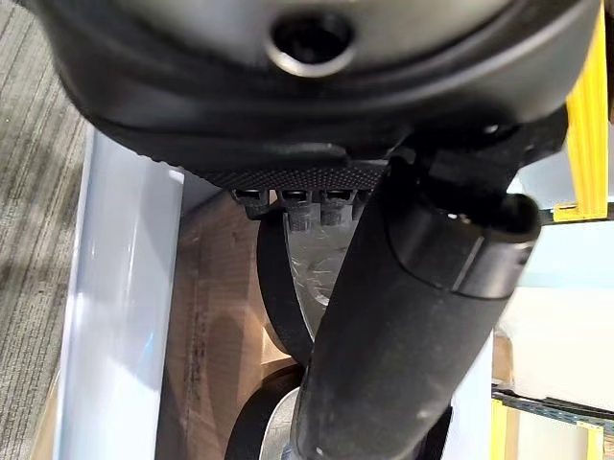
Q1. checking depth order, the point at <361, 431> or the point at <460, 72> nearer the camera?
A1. the point at <460, 72>

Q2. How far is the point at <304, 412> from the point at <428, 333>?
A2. 5.1cm

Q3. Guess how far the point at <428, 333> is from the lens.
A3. 6.4cm

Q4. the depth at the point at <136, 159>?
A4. 14.6cm

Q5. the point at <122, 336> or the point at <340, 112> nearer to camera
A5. the point at <340, 112>

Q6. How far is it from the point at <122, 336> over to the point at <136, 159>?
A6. 8.8cm

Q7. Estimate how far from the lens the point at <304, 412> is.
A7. 9.1cm

